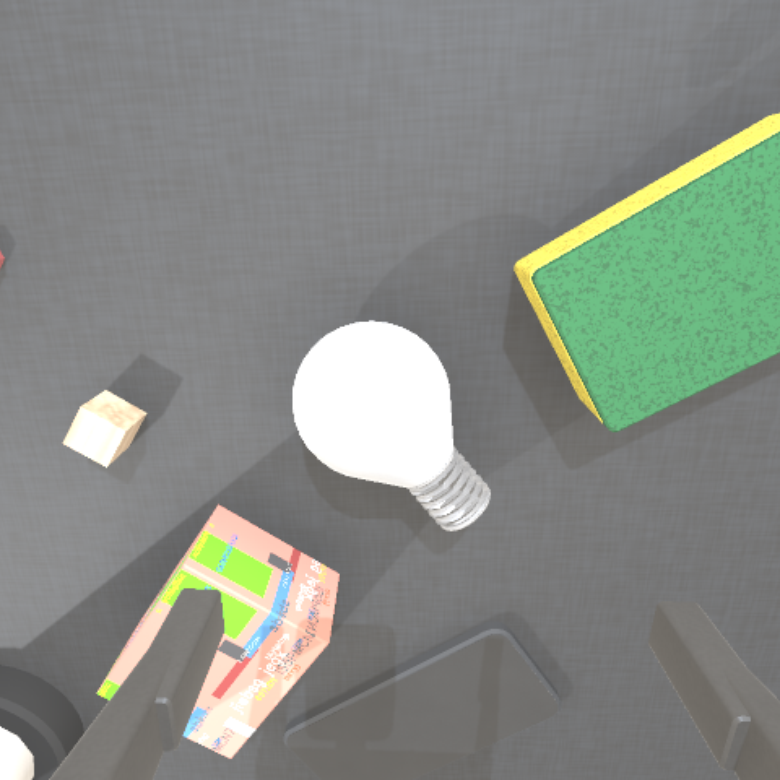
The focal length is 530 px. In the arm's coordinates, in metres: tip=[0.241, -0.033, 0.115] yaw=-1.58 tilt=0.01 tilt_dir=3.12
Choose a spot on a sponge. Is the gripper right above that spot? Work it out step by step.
Sponge: pixel (717, 265)
Going straight down, the gripper lands at: (419, 447)
Gap right in the picture: about 0.097 m
Gap up in the picture: about 0.061 m
Picture right, in the arm's axes = (cos(yaw), sin(yaw)) = (cos(-1.58), sin(-1.58)) = (-0.009, -1.000)
Picture up, in the arm's axes = (-sin(yaw), cos(yaw)) = (1.000, -0.009)
Move = gap right * picture right + gap up * picture up = 0.097 * (-0.009, -1.000) + 0.061 * (1.000, -0.009) = (0.060, -0.098) m
New position = tip + move = (0.241, -0.033) + (0.060, -0.098) = (0.301, -0.131) m
Length of the move = sqrt(0.060^2 + (-0.098)^2) = 0.115 m
Lined up (within 0.02 m)? 0.115 >= 0.02, so no
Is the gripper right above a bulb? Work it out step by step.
Bulb: pixel (387, 418)
Going straight down, the gripper lands at: (419, 447)
Gap right in the picture: about -0.011 m
Gap up in the picture: about 0.014 m
Picture right, in the arm's axes = (cos(yaw), sin(yaw)) = (cos(-1.58), sin(-1.58)) = (-0.009, -1.000)
Picture up, in the arm's axes = (-sin(yaw), cos(yaw)) = (1.000, -0.009)
Move = gap right * picture right + gap up * picture up = -0.011 * (-0.009, -1.000) + 0.014 * (1.000, -0.009) = (0.014, 0.011) m
New position = tip + move = (0.241, -0.033) + (0.014, 0.011) = (0.255, -0.022) m
Length of the move = sqrt(0.014^2 + 0.011^2) = 0.018 m
Lined up (within 0.02 m)? 0.018 < 0.02, so yes
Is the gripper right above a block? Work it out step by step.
Block: pixel (104, 428)
Going straight down, the gripper lands at: (419, 447)
Gap right in the picture: about -0.128 m
Gap up in the picture: about -0.009 m (measured in the arm's xy plane; from this camera angle, the point appears above the landing spot)
Picture right, in the arm's axes = (cos(yaw), sin(yaw)) = (cos(-1.58), sin(-1.58)) = (-0.009, -1.000)
Picture up, in the arm's axes = (-sin(yaw), cos(yaw)) = (1.000, -0.009)
Move = gap right * picture right + gap up * picture up = -0.128 * (-0.009, -1.000) + (-0.009) * (1.000, -0.009) = (-0.008, 0.128) m
New position = tip + move = (0.241, -0.033) + (-0.008, 0.128) = (0.233, 0.095) m
Length of the move = sqrt((-0.008)^2 + 0.128^2) = 0.128 m
Lined up (within 0.02 m)? 0.128 >= 0.02, so no
